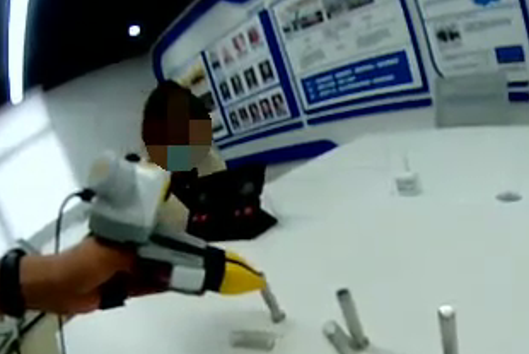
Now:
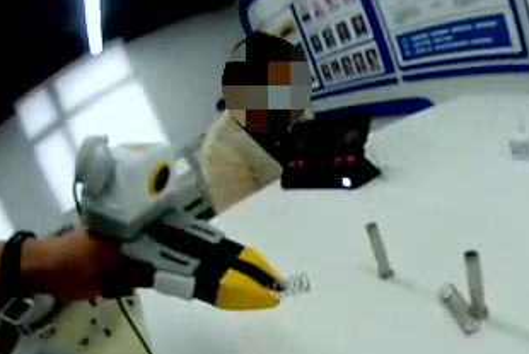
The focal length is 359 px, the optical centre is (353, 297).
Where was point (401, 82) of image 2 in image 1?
[306, 126]
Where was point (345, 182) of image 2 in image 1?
[243, 233]
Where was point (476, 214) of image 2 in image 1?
[361, 253]
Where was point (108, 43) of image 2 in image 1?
[28, 92]
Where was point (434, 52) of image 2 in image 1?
[338, 93]
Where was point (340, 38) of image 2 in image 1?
[248, 84]
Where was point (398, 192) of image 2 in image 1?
[290, 239]
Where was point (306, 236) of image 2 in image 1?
hidden
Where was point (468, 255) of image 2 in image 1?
[340, 293]
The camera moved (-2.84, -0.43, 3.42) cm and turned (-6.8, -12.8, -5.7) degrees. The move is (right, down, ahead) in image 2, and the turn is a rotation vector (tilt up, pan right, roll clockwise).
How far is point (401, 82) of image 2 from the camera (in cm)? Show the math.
Match in image 1: (306, 126)
Lens distortion: too large to triangulate
Estimated depth ≈ 261.2 cm
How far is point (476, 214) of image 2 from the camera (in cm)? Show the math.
Match in image 1: (361, 253)
Lens distortion: too large to triangulate
Estimated depth ≈ 40.5 cm
